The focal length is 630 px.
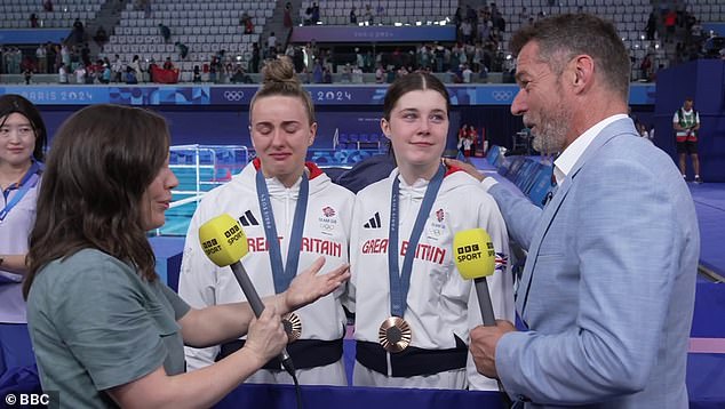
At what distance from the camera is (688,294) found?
1.25 metres

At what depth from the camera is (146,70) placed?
20.3 metres

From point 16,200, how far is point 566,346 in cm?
249

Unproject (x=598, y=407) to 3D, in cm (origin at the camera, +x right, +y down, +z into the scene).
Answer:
(49, 42, 132)

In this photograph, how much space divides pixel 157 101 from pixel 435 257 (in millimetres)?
19065

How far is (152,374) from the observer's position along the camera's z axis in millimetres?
1211

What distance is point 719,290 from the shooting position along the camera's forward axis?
3.53 metres

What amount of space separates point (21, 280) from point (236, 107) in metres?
18.4

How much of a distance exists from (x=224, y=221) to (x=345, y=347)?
89.9 inches

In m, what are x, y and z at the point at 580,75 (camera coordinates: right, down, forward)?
(0.46, -0.27, 1.35)

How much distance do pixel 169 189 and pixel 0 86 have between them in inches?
840

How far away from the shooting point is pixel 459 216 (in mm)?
2082

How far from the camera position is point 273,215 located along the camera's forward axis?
218cm

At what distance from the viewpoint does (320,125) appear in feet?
71.2

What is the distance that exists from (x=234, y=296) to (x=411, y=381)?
2.11 ft

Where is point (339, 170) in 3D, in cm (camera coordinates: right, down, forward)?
(-19, -27, 500)

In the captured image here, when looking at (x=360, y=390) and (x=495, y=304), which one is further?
(x=495, y=304)

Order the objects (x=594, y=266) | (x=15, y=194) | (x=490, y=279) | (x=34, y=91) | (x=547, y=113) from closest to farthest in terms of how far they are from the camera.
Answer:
(x=594, y=266), (x=547, y=113), (x=490, y=279), (x=15, y=194), (x=34, y=91)

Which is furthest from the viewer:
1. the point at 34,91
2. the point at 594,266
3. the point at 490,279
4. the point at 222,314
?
the point at 34,91

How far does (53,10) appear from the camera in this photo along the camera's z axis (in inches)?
1004

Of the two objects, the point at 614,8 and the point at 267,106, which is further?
the point at 614,8

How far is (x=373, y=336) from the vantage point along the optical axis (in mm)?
2082

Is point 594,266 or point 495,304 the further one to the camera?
point 495,304
